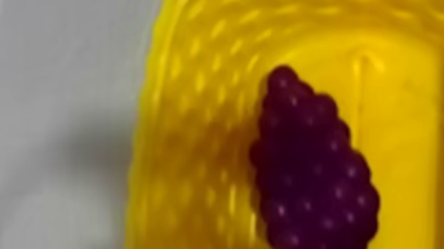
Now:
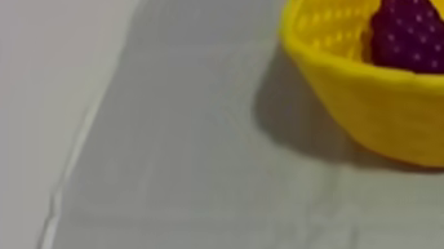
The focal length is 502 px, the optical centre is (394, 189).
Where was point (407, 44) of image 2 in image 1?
[307, 231]
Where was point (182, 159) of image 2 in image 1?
out of view
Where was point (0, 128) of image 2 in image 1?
out of view
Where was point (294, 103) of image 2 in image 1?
out of view
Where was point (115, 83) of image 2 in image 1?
out of view
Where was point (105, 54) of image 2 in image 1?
out of view
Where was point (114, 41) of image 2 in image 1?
out of view
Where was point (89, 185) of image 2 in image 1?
out of view
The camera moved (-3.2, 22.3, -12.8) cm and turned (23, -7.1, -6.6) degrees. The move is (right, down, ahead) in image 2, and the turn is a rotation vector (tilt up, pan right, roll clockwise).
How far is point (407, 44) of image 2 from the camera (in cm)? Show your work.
Match in image 1: (307, 231)
Lens distortion: too large to triangulate
Depth by eye ≈ 36.1 cm
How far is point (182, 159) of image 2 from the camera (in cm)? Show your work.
Match in image 1: out of view, so can't triangulate
Depth by eye ≈ 38.8 cm
